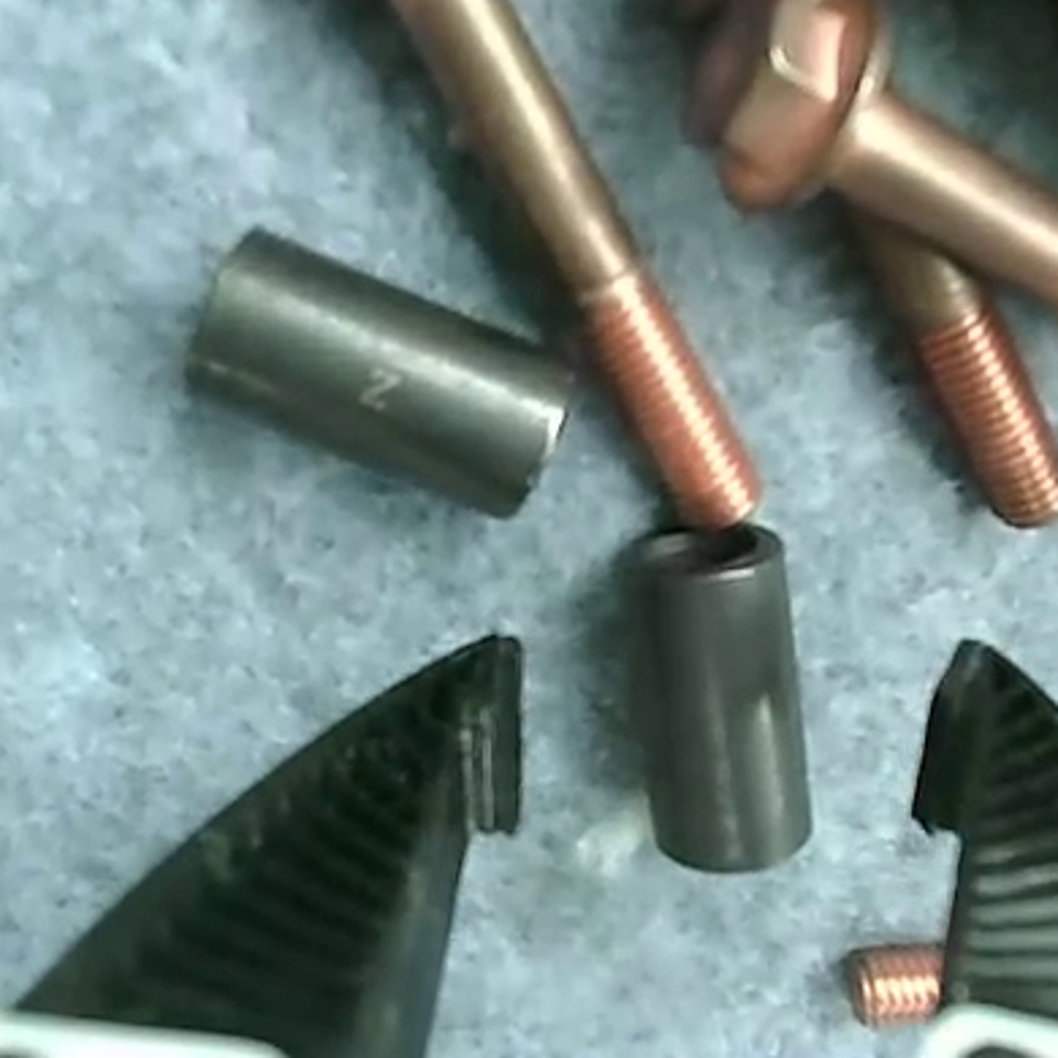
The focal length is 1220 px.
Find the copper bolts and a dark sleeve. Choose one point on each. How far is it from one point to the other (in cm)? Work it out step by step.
Copper bolts: pixel (527, 145), depth ≈ 11.4 cm
Dark sleeve: pixel (720, 657), depth ≈ 12.2 cm
Offset across the image ≈ 5.3 cm
Depth offset = 12.2 − 11.4 = 0.8 cm
Straight-line distance = √(offset across the image² + depth offset²) = √(5.3² + 0.8²) = 5.4 cm
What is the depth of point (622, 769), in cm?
14.1
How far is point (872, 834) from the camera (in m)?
0.147
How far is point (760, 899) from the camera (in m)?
0.147
